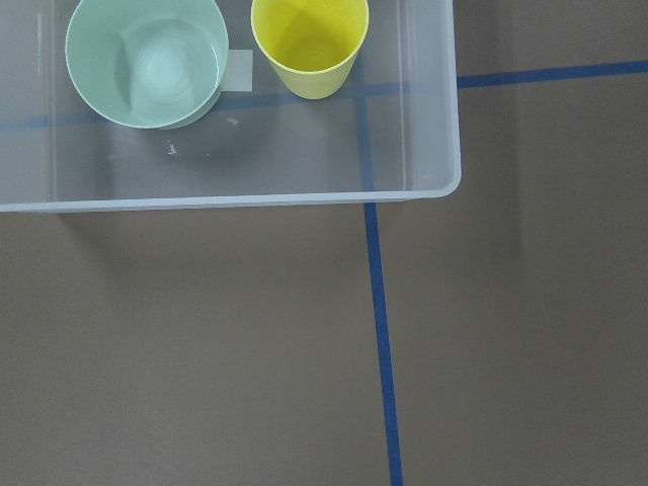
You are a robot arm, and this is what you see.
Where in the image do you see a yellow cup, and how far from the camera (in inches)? (x=309, y=46), 15.2 inches
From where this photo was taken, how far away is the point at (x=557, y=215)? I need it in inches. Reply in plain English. Depth: 15.2 inches.
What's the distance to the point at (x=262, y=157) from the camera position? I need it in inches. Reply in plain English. Somewhere near 15.2 inches.
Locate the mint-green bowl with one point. (x=147, y=60)
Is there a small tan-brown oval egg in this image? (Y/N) N.
